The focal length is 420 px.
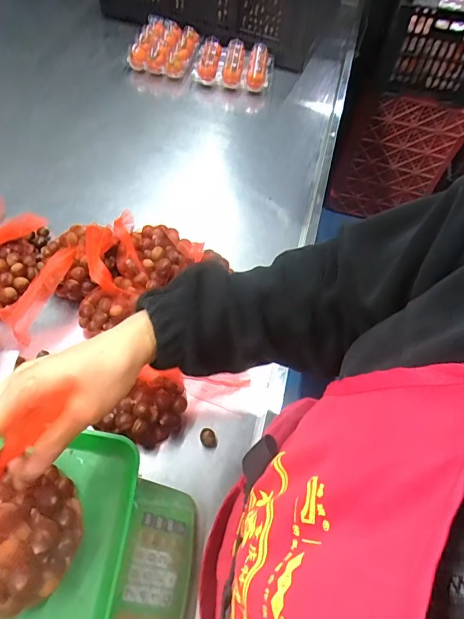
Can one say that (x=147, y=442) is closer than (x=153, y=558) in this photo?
No

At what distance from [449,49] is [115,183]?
1.34 meters

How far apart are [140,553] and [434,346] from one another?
1.304ft

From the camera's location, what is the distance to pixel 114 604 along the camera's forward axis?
425 millimetres

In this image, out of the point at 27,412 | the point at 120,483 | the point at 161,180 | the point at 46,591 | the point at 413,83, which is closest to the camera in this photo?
the point at 27,412

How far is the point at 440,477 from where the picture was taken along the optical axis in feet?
0.57

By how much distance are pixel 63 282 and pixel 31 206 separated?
0.816 feet

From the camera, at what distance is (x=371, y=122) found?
166.6cm

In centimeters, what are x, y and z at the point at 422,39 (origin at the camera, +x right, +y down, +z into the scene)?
(64.1, -90.6, 141.8)

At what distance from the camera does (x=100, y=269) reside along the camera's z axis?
575 millimetres

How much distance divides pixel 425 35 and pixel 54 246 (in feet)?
4.70

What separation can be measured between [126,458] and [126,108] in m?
0.75

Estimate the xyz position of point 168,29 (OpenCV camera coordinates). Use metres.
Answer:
(-0.156, -0.688, 1.037)

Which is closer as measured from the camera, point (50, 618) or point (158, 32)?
point (50, 618)

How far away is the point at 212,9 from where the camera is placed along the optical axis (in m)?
1.04

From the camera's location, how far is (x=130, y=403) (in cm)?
54.5

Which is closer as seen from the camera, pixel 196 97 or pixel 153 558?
pixel 153 558

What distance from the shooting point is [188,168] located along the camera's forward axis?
2.915 feet

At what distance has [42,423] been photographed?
0.31m

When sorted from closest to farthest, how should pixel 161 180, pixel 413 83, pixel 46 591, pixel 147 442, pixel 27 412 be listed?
1. pixel 27 412
2. pixel 46 591
3. pixel 147 442
4. pixel 161 180
5. pixel 413 83

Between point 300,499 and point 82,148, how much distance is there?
2.572 feet

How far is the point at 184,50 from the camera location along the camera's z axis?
99.6cm

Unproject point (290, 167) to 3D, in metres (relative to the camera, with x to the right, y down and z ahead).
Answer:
(0.127, -0.306, 0.913)
